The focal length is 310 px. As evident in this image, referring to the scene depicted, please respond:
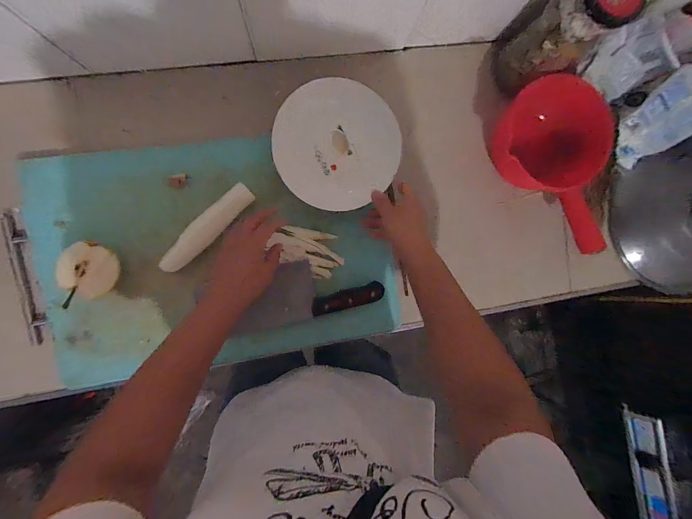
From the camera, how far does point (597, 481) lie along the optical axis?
120.8 cm

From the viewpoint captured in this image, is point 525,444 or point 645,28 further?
point 645,28

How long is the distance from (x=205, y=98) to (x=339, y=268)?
0.346 metres

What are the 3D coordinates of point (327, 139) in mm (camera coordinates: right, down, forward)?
(-29, -194, 495)

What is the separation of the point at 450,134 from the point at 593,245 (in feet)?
0.957

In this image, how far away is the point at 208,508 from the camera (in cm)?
25.5

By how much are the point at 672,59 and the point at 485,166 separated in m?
0.298

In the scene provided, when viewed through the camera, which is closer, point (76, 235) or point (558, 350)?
point (76, 235)

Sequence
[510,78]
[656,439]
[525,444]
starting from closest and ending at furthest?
1. [525,444]
2. [510,78]
3. [656,439]

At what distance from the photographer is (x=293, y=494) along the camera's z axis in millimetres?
259

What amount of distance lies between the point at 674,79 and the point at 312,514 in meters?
0.760

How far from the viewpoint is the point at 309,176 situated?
499 mm

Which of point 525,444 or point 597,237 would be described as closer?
point 525,444

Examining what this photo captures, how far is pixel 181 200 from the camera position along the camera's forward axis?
47.9cm

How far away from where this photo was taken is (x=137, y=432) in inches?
12.47

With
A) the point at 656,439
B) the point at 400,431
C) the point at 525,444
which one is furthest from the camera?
the point at 656,439

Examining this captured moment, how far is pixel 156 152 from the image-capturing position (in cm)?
45.9

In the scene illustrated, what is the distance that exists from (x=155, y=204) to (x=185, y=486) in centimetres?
37.4

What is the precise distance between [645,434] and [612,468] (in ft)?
1.298

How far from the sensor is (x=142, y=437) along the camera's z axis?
31.7cm

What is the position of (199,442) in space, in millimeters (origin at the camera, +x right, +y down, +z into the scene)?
(-166, 207, 351)

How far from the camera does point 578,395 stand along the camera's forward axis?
48.68 inches

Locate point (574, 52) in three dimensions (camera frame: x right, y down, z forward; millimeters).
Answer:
(342, -310, 462)
